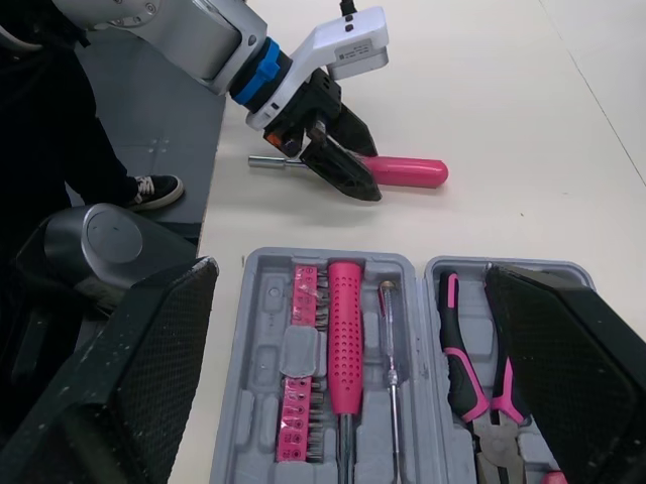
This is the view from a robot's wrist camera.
> Is a fat pink-handled driver visible? Reply YES or NO.
YES
> Distance from camera: which is greater, the point at (x=611, y=174) or the point at (x=321, y=43)?
The point at (x=611, y=174), by depth.
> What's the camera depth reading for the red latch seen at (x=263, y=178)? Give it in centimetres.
I don't see a red latch.
